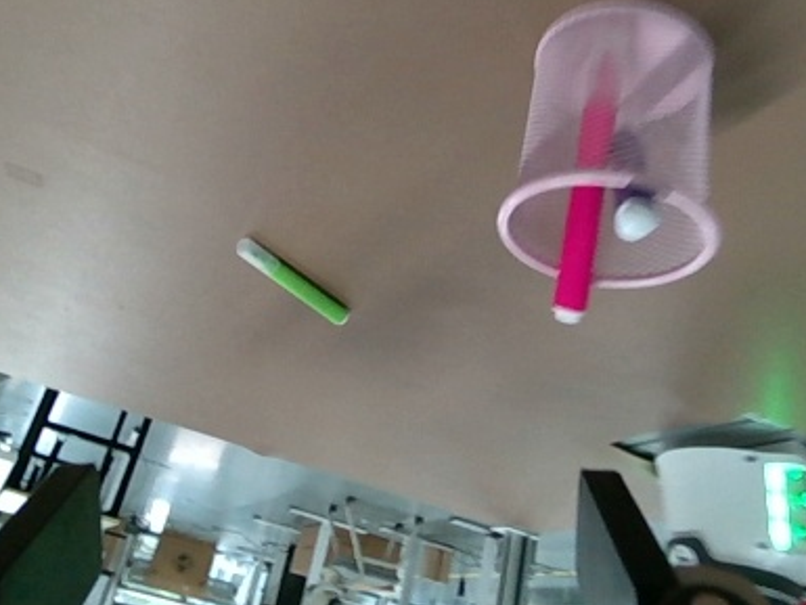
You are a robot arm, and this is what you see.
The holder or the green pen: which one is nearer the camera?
It's the holder.
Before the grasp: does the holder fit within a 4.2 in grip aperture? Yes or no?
Yes.
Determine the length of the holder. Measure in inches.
I'd say 4.9 in.
